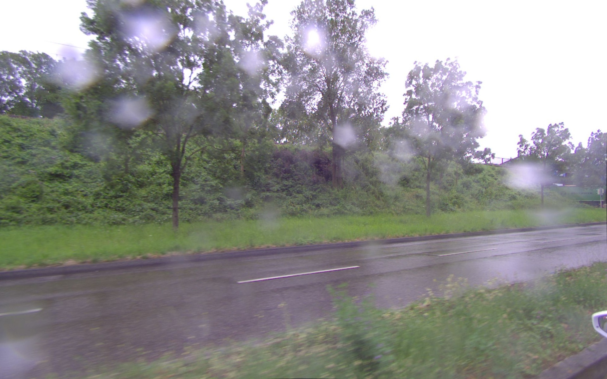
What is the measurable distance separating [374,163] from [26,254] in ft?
85.9

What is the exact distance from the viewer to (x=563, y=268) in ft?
19.3

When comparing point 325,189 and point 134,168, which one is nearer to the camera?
point 134,168

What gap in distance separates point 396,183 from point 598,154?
26.3m

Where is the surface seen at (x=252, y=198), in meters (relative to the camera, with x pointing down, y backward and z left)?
(0.39, -18.44, 3.14)

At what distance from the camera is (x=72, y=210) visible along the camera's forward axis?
13.5 m

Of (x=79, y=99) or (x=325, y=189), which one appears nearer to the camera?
(x=79, y=99)

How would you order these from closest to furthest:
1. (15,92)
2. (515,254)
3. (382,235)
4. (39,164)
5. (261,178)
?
1. (515,254)
2. (382,235)
3. (39,164)
4. (261,178)
5. (15,92)

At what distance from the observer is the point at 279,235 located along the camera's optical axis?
10.9 m

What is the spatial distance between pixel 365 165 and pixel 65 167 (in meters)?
20.9

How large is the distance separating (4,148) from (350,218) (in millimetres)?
18328

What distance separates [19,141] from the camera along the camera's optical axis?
55.5ft

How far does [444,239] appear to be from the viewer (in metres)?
14.5

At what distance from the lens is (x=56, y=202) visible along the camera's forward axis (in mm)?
13025

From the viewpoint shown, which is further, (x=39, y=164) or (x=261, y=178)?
(x=261, y=178)

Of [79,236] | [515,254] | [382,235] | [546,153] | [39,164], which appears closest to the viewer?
[515,254]

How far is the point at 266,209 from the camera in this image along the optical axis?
56.4 ft

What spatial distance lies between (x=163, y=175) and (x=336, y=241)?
38.6ft

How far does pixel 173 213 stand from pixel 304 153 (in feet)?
48.6

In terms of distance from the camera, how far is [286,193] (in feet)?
69.2

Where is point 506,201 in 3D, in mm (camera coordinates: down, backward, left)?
(828, -28811, -18556)

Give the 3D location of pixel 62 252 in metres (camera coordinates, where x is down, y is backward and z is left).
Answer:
(1.46, -7.76, 6.06)

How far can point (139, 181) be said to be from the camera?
17.2 meters
